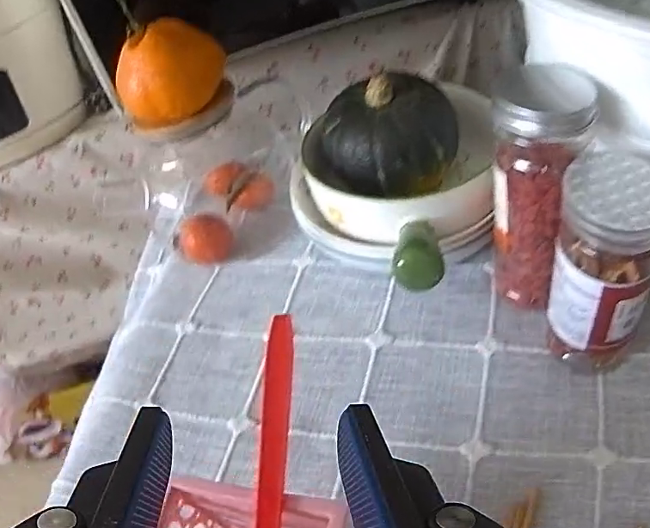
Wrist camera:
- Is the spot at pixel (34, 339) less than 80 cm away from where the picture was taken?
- Yes.
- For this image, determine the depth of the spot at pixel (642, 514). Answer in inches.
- Roughly 8.5 in.
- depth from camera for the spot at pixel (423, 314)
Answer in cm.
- 34.2 cm.
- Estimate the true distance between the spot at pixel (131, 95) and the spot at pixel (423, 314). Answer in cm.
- 24.3 cm
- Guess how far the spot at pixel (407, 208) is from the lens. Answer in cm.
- Maybe 31.4 cm.
